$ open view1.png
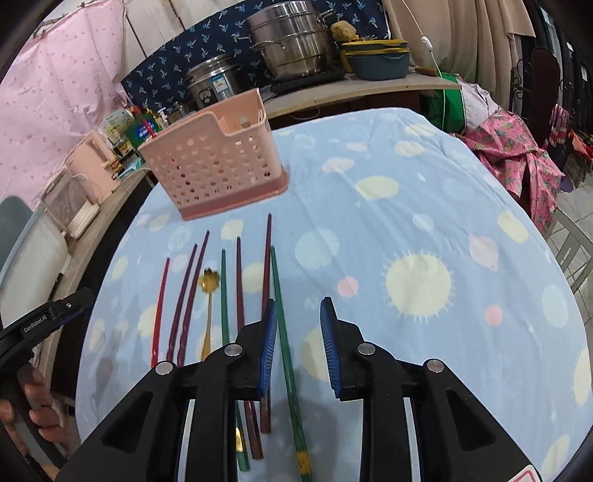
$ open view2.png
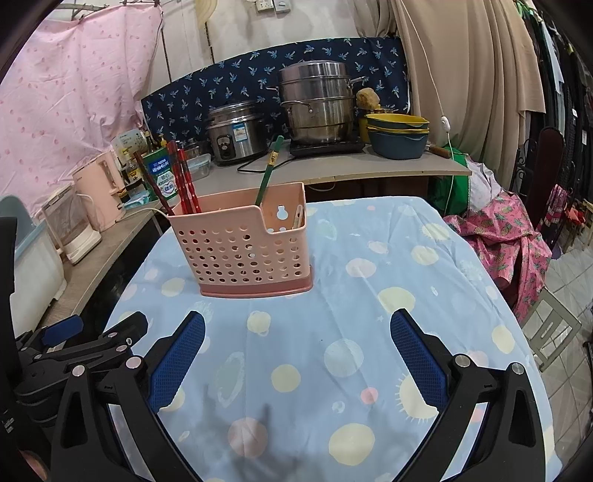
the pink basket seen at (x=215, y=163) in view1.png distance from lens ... 0.278 m
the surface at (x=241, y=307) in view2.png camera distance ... 0.325 m
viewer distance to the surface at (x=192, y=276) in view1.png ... 0.262 m
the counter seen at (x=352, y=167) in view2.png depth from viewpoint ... 0.676 m
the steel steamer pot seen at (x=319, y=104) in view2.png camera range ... 0.675 m
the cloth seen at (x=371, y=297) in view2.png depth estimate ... 0.306 m
